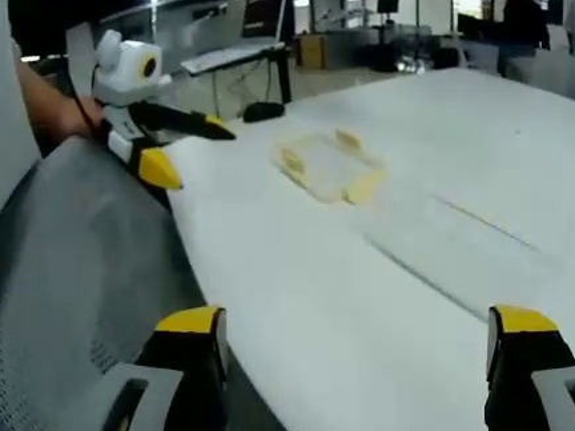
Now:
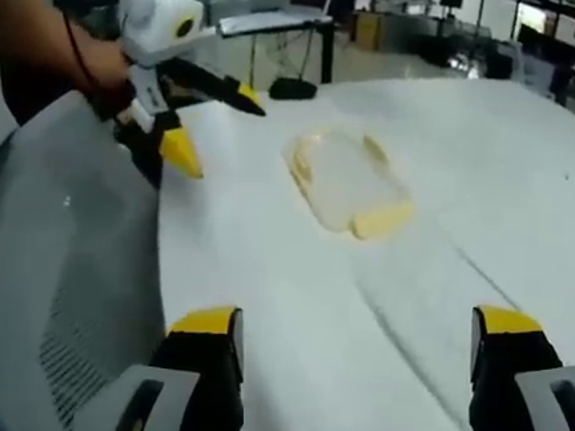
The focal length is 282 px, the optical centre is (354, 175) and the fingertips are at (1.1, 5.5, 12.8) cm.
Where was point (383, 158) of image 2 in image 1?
[357, 144]
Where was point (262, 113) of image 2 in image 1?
[233, 137]
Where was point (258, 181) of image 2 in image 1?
[256, 182]
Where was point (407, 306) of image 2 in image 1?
[406, 242]
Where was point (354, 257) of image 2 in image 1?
[351, 217]
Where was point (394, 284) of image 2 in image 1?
[390, 228]
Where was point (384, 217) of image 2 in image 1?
[366, 184]
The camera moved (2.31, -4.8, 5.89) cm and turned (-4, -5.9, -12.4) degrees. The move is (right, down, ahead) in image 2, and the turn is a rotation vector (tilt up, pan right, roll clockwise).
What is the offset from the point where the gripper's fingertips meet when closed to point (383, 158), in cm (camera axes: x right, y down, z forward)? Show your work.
Match in image 1: (357, 144)
Lens distortion: small
With the camera's turn undone = (357, 144) rotated by (4, 5.9, 12.4) degrees = (395, 128)
Shift in y = 128 - 158 = -30 px
Pixels from centre = 128 - 175 = -47 px
Depth = (focal length * move down - pixels from centre * move ahead) / shift = (282 * (-4.8) - (-47) * 5.89) / (-30) = (-1353.6 - (-276.83)) / (-30) = -1076.77 / (-30) = 35.9 cm
Right of the camera = (x - centre x) * depth / focal length = (383 - 354) * 35.9 / 282 = 3.7 cm
Down from the camera = (y - centre y) * depth / focal length = (158 - 175) * 35.9 / 282 = -2.2 cm
From the fingertips = (right, down, depth) - fingertips = (3.7, -2.2, 35.9) - (1.1, 5.5, 12.8) = (2.6, -7.7, 23.1) cm
Is that point where the fingertips would close? no
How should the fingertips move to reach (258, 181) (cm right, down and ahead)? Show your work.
Match in image 1: (256, 182)
Lens distortion: small
With the camera's turn undone = (256, 182) rotated by (4, 5.9, 12.4) degrees = (290, 145)
Shift in y = 145 - 181 = -36 px
Pixels from centre = 145 - 175 = -30 px
Depth = (focal length * move down - pixels from centre * move ahead) / shift = (282 * (-4.8) - (-30) * 5.89) / (-36) = (-1353.6 - (-176.7)) / (-36) = -1176.9 / (-36) = 32.7 cm
Right of the camera ≈ -11.5 cm
Down from the camera ≈ 0.7 cm
From the fingertips = (right, down, depth) - fingertips = (-11.5, 0.7, 32.7) - (1.1, 5.5, 12.8) = (-12.6, -4.8, 19.9) cm
Is that point where the fingertips would close? no
